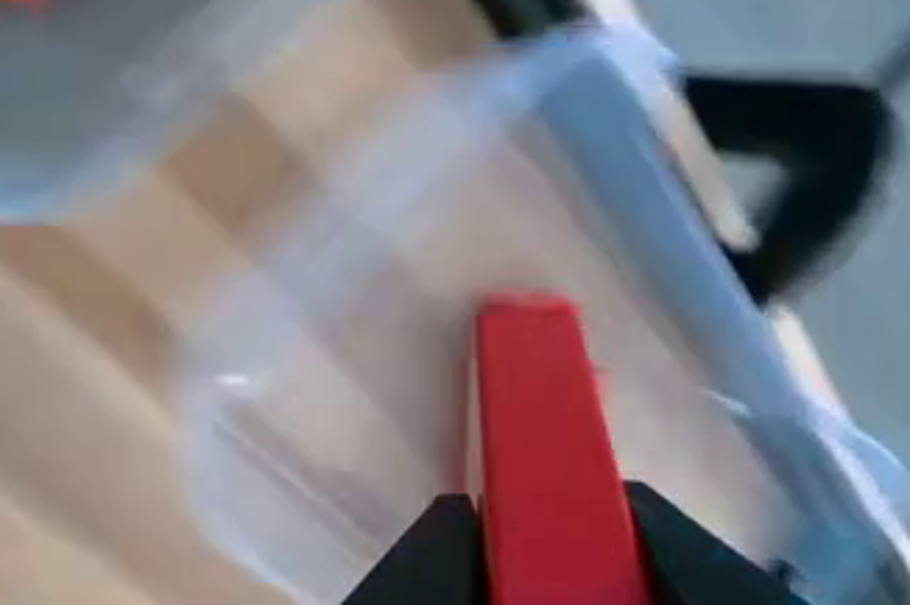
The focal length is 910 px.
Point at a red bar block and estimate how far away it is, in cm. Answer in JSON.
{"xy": [565, 567], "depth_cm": 8.3}
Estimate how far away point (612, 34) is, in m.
0.193
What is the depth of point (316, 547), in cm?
28.7
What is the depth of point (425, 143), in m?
0.265
